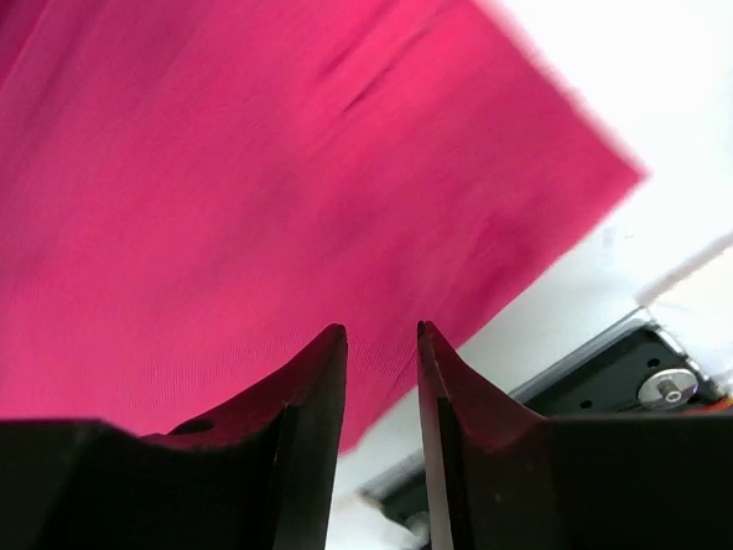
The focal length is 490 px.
From the tips of the fingers, how far forward along the approach axis is the trousers at (224, 191)? Tell me briefly.

Approximately 5.6 cm.

What side-to-side motion aligns the claw with the trousers at (224, 191)? Tell me briefly.

Something like 5.8 cm left.

